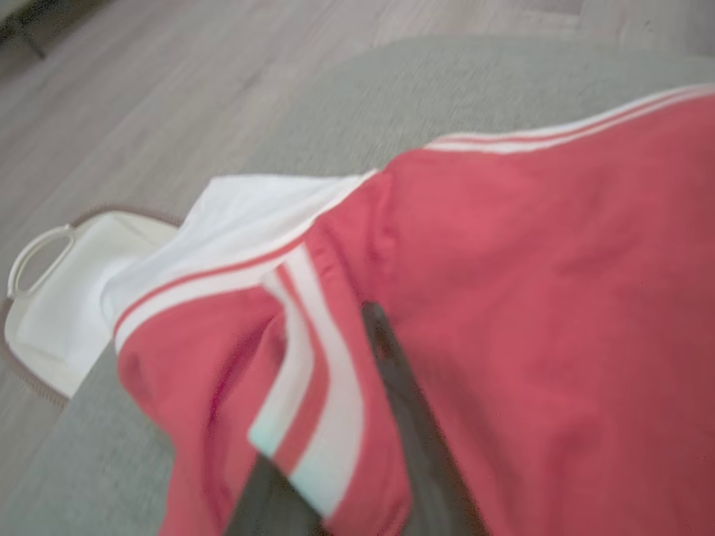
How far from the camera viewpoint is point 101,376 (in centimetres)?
16.4

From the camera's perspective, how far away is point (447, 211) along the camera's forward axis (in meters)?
0.139

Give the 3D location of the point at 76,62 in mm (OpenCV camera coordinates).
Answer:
(-873, -640, 1108)

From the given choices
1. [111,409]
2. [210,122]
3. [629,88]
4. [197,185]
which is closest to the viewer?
[111,409]

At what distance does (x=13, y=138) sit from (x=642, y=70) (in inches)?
53.41

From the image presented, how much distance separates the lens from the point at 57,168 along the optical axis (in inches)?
34.00

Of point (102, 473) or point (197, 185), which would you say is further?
point (197, 185)

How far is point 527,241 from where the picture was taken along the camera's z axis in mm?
129

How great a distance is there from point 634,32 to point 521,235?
1.022 metres

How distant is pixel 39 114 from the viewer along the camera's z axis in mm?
996

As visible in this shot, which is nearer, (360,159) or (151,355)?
(151,355)

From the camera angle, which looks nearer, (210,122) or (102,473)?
(102,473)

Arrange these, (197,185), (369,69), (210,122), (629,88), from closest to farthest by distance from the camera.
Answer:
1. (629,88)
2. (369,69)
3. (197,185)
4. (210,122)

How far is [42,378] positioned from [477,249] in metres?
0.477

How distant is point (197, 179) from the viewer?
77.1cm

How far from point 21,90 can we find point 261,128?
892 mm

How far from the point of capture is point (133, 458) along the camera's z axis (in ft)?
0.445

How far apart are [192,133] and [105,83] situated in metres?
0.435

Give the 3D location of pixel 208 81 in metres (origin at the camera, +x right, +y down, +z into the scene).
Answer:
(-0.382, -0.481, 0.943)

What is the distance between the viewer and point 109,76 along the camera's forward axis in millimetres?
1037

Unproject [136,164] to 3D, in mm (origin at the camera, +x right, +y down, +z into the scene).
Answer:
(-503, -236, 825)

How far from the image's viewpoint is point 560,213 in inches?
5.28

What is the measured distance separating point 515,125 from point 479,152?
0.159 ft
